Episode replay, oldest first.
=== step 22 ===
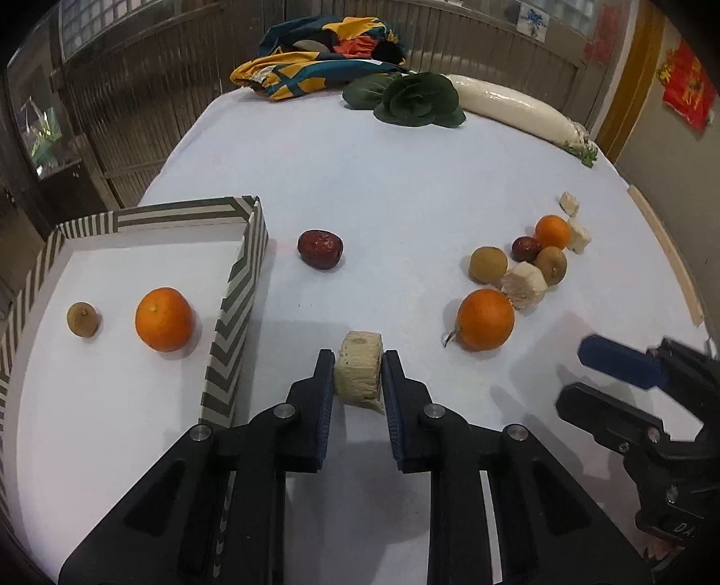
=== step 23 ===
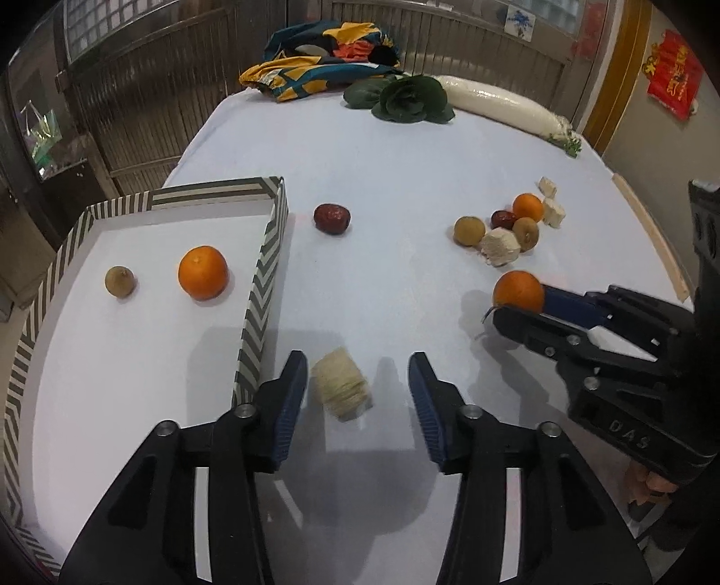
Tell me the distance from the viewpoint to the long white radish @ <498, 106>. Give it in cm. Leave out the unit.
36.7
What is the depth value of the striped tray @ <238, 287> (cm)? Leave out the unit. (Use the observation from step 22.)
12.1
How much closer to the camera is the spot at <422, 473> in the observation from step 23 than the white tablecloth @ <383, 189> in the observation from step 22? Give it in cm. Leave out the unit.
9.6
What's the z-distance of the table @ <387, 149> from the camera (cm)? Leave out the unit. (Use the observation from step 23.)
28.4
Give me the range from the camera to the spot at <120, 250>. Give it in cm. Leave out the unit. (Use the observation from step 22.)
16.4
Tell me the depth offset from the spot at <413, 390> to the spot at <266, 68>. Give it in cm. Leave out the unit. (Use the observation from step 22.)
21.5
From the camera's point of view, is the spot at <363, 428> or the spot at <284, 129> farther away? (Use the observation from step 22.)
spot at <284, 129>
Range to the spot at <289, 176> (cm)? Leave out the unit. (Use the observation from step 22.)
21.9
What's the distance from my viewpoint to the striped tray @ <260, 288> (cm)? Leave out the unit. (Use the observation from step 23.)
13.9
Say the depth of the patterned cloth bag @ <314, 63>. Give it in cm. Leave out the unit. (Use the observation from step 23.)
35.5
